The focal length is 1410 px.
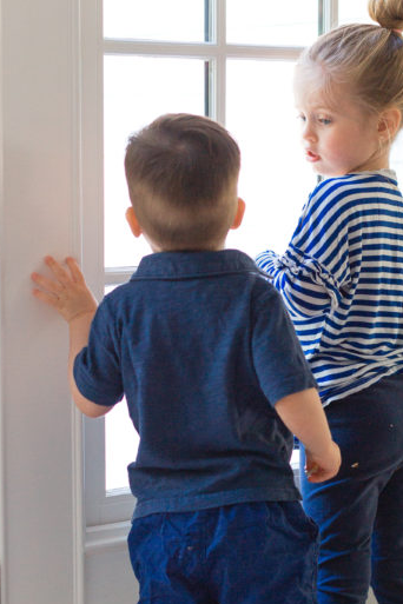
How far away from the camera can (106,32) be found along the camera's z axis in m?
2.09

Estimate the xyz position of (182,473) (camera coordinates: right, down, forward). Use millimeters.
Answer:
(-26, 233, 1905)

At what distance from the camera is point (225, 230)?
1.91 m

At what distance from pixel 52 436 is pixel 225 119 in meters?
0.58

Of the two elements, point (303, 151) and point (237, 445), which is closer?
point (237, 445)

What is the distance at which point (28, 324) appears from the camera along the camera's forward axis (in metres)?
1.98

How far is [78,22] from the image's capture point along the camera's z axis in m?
2.01

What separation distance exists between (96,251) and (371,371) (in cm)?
46

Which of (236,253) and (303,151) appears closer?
(236,253)

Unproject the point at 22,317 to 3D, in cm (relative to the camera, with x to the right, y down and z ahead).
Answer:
(-25, 2, 198)

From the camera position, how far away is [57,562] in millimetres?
2047

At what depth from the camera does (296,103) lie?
7.23ft

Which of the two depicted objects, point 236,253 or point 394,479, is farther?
point 394,479

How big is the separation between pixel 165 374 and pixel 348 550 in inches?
18.8

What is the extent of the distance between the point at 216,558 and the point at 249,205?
2.09 feet

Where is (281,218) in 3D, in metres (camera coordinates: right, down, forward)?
(0.13, -0.14, 2.32)

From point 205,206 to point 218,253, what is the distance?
65 mm

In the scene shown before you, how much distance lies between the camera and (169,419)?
1.89 m

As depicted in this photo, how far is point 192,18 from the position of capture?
2183 mm

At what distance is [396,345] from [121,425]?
0.44 m

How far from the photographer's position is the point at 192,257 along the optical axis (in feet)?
6.18
